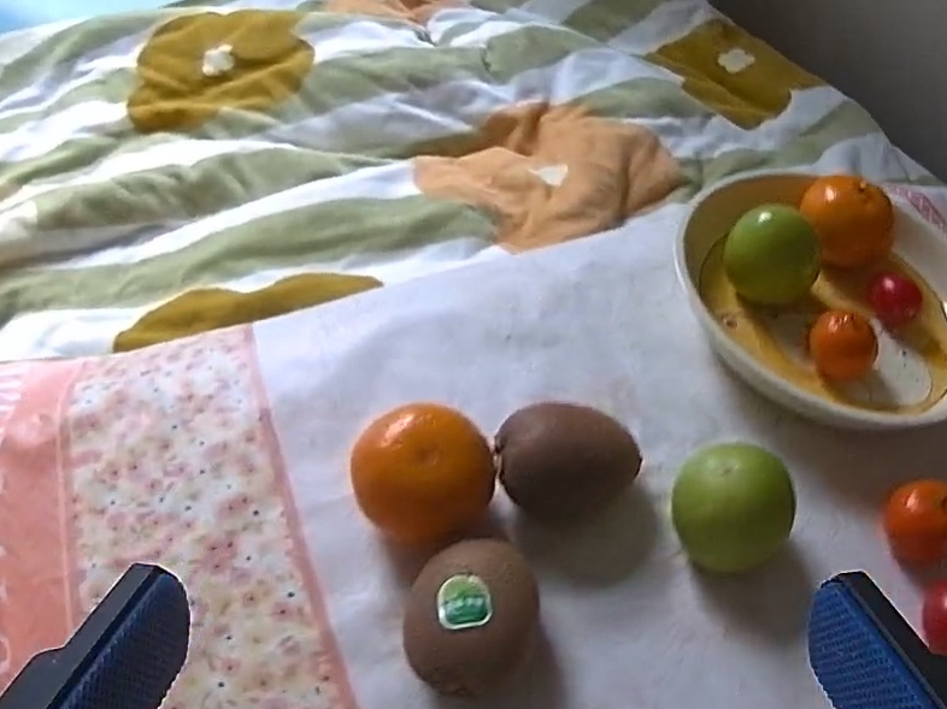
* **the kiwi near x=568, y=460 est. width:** 5.5 centimetres
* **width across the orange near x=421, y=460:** 5.6 centimetres
